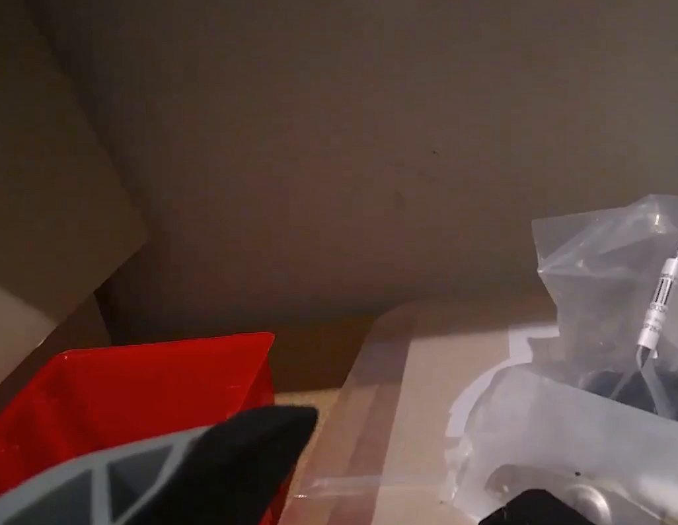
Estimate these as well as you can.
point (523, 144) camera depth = 16 inches
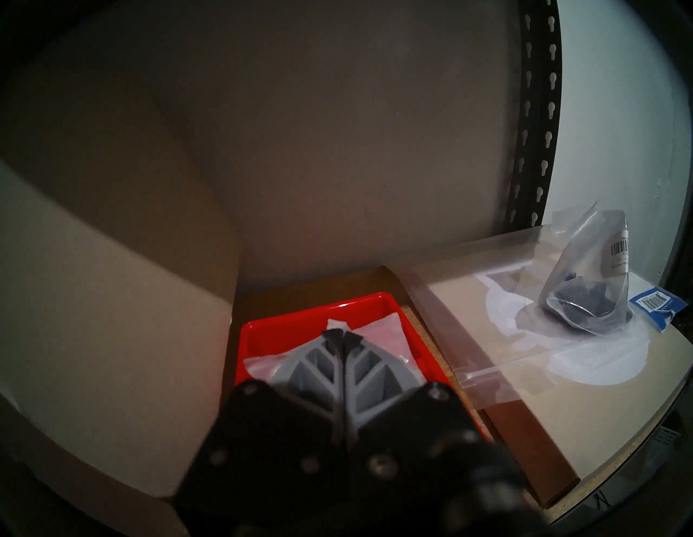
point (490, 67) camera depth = 11 inches
